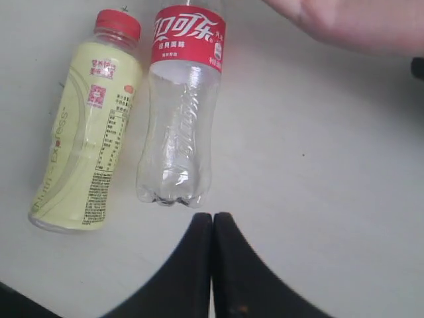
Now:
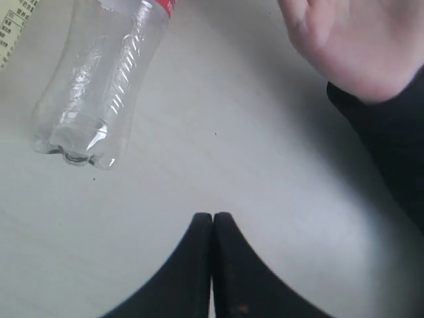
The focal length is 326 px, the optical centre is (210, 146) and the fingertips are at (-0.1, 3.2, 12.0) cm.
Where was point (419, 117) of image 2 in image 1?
out of view
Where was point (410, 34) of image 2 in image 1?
out of view
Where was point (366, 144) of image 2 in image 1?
out of view
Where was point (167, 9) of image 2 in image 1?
[211, 65]
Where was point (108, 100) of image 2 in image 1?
[183, 149]
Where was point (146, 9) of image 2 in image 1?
[197, 73]
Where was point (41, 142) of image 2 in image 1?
[147, 195]
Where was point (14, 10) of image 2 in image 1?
[114, 108]
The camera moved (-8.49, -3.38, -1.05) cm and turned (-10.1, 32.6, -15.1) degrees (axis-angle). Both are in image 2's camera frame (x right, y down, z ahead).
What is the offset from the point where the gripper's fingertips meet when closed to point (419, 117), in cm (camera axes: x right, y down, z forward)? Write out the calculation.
In image 1: out of view, so can't triangulate
Depth by eye ≈ 22.2 cm
Right of the camera ≈ 14.0 cm
Down from the camera ≈ -1.9 cm
Offset = (right, down, depth) - fingertips = (14.0, -1.9, 22.2) - (-0.1, 3.2, 12.0) = (14.1, -5.1, 10.2) cm
Is that point where the fingertips would close? no
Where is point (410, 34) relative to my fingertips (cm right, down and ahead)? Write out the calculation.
In image 1: out of view, so can't triangulate
Depth by eye ≈ 19.7 cm
Right of the camera ≈ 11.9 cm
Down from the camera ≈ -6.7 cm
Offset = (right, down, depth) - fingertips = (11.9, -6.7, 19.7) - (-0.1, 3.2, 12.0) = (12.0, -9.9, 7.7) cm
Is that point where the fingertips would close? no
